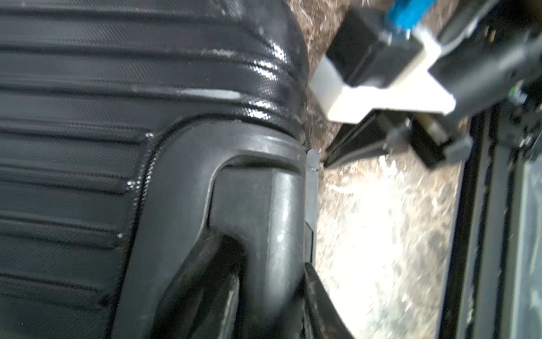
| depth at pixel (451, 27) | 12.3cm |
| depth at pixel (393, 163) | 29.5cm |
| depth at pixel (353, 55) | 9.1cm |
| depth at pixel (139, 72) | 8.6cm |
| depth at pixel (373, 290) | 25.6cm |
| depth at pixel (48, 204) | 8.4cm |
